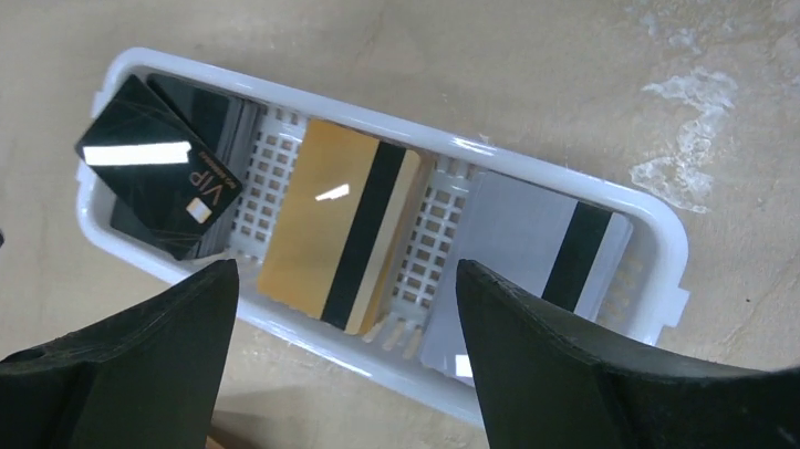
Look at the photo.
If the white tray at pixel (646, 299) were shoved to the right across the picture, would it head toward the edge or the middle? the edge
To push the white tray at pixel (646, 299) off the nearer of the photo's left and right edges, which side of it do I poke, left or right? left
